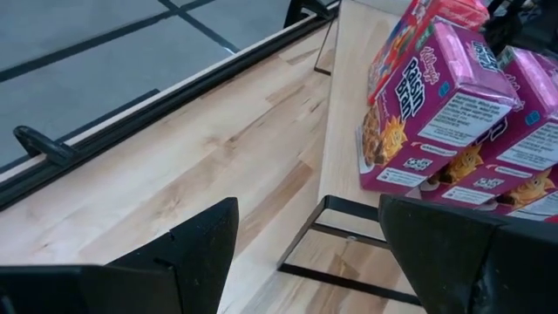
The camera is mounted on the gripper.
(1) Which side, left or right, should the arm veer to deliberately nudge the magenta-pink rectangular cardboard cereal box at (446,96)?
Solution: Right
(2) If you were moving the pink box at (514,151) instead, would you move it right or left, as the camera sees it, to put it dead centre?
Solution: Left
